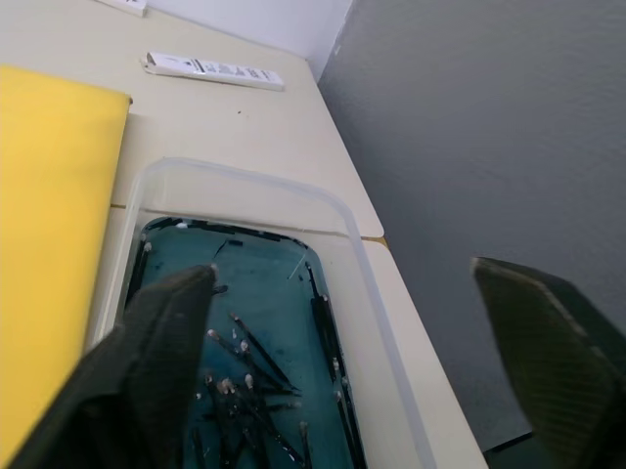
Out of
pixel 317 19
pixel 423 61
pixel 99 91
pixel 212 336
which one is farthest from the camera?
pixel 317 19

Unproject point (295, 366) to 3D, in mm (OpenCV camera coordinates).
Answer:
(-9, 81, 226)

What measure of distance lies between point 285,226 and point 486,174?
0.201 metres

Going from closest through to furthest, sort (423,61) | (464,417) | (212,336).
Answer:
(212,336)
(464,417)
(423,61)

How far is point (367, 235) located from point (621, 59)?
0.772ft

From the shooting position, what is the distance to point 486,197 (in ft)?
1.179

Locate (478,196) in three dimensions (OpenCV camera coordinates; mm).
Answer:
(162, -32, 366)

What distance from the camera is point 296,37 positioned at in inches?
24.55

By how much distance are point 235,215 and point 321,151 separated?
0.192 meters

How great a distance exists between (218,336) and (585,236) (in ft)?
0.895

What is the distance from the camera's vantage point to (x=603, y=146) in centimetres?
27.6

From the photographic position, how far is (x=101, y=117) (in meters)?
0.299

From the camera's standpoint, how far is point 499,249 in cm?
34.3

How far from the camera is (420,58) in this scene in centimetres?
45.1

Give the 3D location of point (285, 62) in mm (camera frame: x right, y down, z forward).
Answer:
(-41, -267, 603)

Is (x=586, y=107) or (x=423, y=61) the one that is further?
(x=423, y=61)

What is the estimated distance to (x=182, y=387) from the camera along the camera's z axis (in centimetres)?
7.6

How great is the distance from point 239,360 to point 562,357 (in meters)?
0.176

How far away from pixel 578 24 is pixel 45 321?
41.5cm

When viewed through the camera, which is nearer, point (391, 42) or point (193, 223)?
point (193, 223)

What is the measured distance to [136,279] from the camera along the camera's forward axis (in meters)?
0.220

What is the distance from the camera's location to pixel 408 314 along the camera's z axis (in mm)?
314

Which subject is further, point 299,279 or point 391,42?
point 391,42
